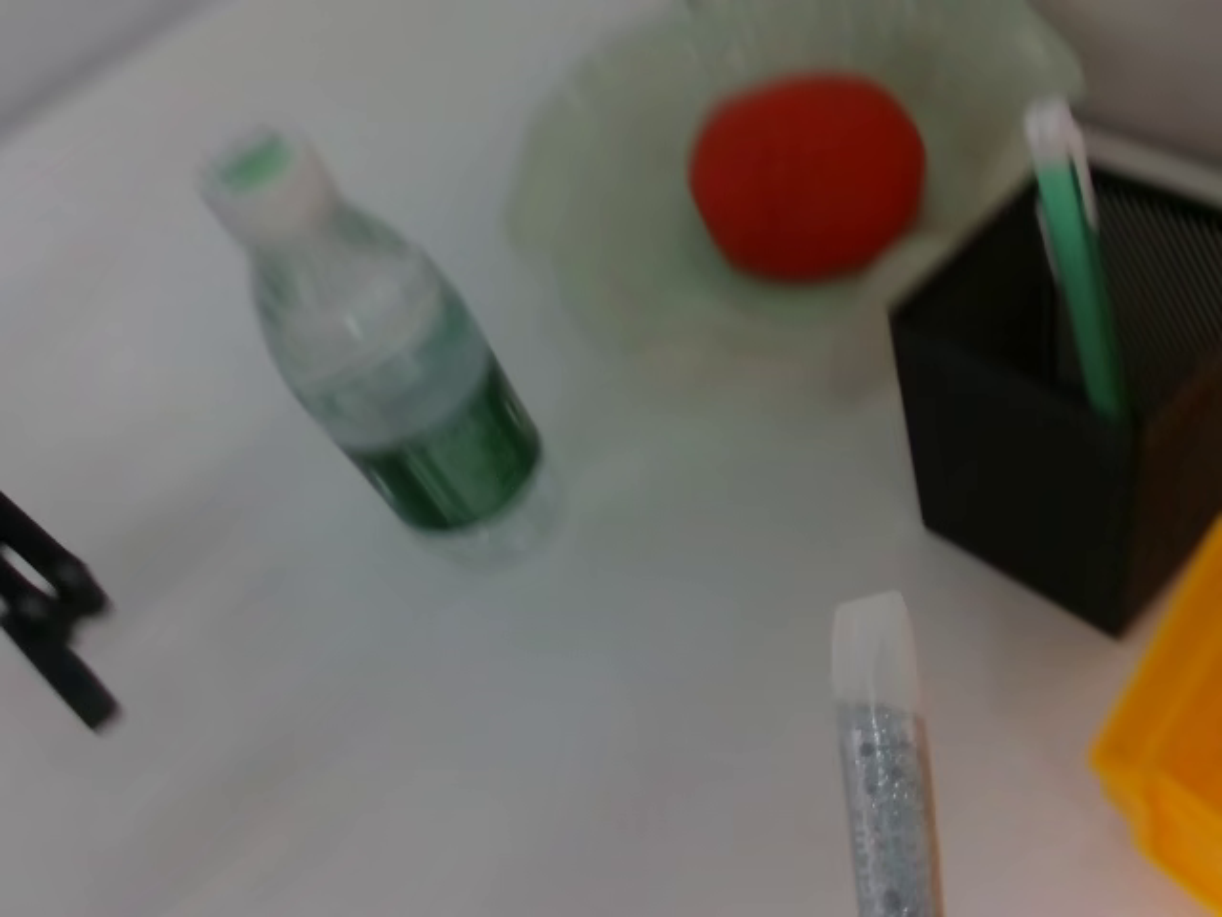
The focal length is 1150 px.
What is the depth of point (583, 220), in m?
0.484
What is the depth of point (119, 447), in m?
0.547
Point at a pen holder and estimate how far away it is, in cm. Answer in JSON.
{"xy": [1083, 505], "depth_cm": 29.6}
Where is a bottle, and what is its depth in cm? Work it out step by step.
Pixel: (371, 335)
Edge pixels: (303, 406), (451, 288)
Apparent size = √((451 - 303)² + (406 - 288)²) = 189 px
Physical size ≈ 5.7 cm
Distance from the camera = focal length × physical size / apparent size = 1150 × 5.7 / 189 = 34.7 cm
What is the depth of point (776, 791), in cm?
34.4
